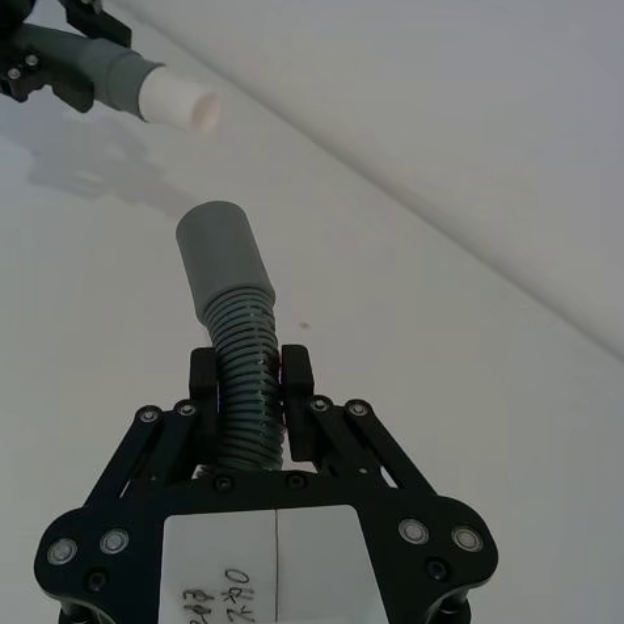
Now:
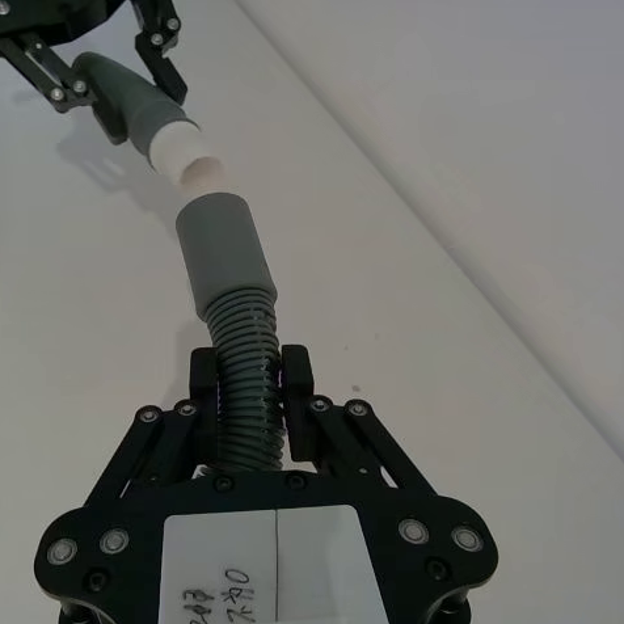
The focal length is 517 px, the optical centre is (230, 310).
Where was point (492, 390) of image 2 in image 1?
[427, 300]
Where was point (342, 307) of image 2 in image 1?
[265, 256]
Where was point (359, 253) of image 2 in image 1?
[273, 205]
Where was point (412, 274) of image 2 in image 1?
[328, 213]
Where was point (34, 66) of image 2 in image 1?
moved
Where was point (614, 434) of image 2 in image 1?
[553, 315]
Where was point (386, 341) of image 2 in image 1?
[313, 278]
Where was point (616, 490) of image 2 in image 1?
[565, 365]
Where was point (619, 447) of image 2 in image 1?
[560, 326]
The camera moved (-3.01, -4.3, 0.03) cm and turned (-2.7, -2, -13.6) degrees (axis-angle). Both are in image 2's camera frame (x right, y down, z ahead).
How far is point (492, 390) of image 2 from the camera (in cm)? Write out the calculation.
Same point in image 1: (427, 300)
Lens distortion: small
With the camera's turn undone = (427, 300) rotated by (2.7, 2, 13.6) degrees = (447, 325)
Parallax in y = 325 − 390 = -65 px
Pixels from centre = 325 − 310 = 15 px
Depth = (focal length × move down − pixels from centre × move ahead) ÷ parallax = (517 × (-4.3) − 15 × 0.03) ÷ (-65) = (-2223.1 − 0.45) ÷ (-65) = -2223.55 ÷ (-65) = 34.2 cm
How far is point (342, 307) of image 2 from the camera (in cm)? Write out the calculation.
Same point in image 1: (265, 256)
Lens distortion: small
With the camera's turn undone = (265, 256) rotated by (2.7, 2, 13.6) degrees = (298, 243)
Parallax in y = 243 − 307 = -64 px
Pixels from centre = 243 − 310 = -67 px
Depth = (focal length × move down − pixels from centre × move ahead) ÷ parallax = (517 × (-4.3) − (-67) × 0.03) ÷ (-64) = (-2223.1 − (-2.01)) ÷ (-64) = -2221.09 ÷ (-64) = 34.7 cm
